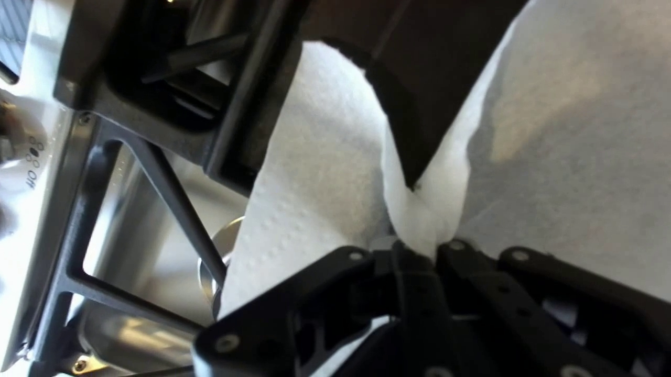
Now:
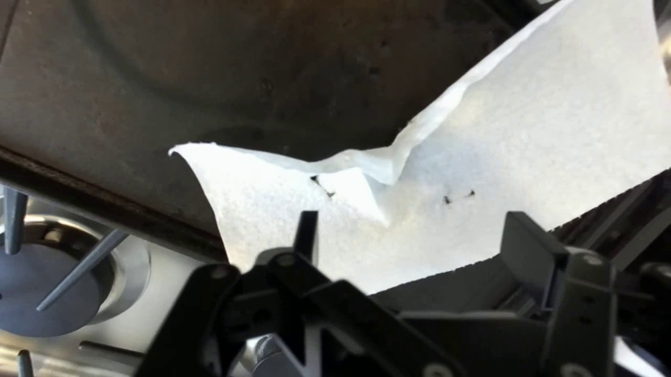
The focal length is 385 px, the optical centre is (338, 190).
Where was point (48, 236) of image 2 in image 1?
hidden
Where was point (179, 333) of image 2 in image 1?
on the gripper
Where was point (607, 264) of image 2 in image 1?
on the gripper
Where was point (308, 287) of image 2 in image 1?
on the gripper
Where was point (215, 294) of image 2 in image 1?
on the gripper
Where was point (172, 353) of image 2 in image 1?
on the gripper
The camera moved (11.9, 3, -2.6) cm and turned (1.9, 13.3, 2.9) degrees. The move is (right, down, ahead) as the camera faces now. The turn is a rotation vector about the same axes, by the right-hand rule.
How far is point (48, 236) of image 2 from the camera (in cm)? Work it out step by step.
Same point in image 1: hidden, so can't triangulate
Depth by eye ≈ 28.5 cm
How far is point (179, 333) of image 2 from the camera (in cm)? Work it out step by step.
Same point in image 1: it moves with the camera, so can't triangulate
Depth by eye ≈ 8.8 cm
